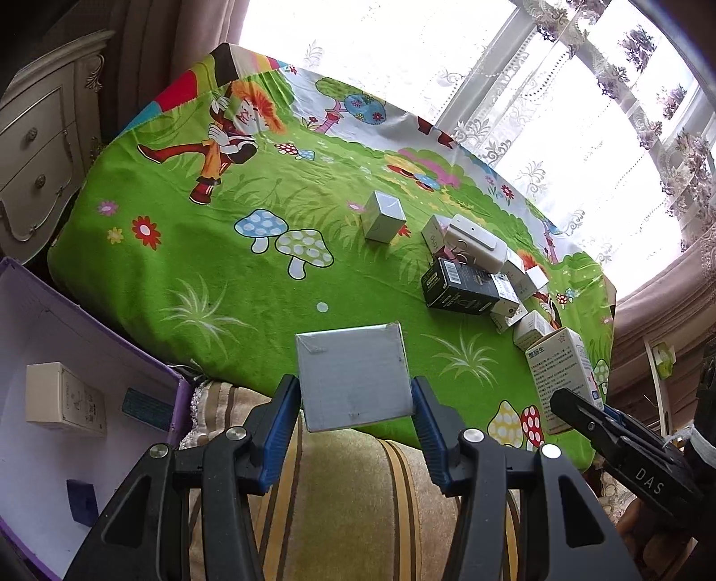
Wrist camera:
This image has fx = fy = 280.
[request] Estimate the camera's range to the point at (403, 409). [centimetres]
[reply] 10.3 cm
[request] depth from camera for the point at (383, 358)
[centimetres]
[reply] 10.9 cm
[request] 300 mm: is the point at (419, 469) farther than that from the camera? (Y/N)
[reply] N
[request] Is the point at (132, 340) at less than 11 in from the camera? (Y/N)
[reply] Y
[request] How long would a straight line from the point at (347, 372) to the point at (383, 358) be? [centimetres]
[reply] 1.6 cm
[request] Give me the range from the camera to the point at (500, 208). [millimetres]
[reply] 534 mm
